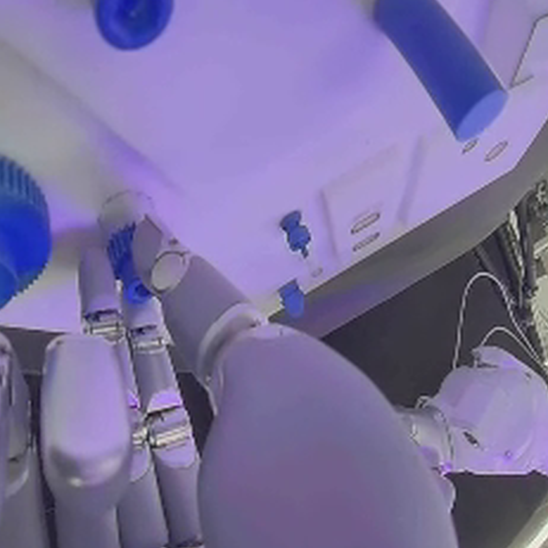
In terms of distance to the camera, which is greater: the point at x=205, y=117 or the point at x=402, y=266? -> point at x=402, y=266
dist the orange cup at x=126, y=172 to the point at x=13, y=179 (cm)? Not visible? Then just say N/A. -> N/A
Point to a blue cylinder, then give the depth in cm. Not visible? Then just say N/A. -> x=440, y=53, 7.1 centimeters
